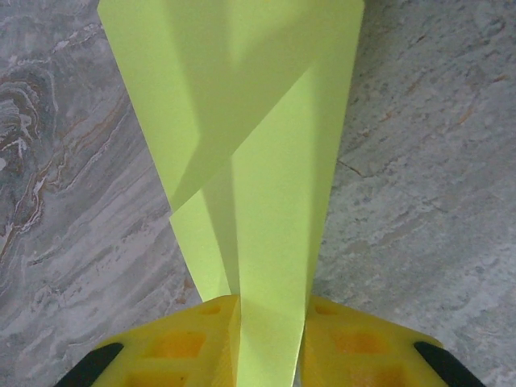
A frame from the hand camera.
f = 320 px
Input: need to line up on the paper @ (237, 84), how much each way
1) left 0.010m / up 0.059m
2) left 0.010m / down 0.059m
Output: 1) left 0.010m / up 0.059m
Input: How much more forward travel do the fingers need to be level with the paper?
1) 0.044m
2) 0.094m
3) 0.021m
4) 0.010m
Output: 1) 0.044m
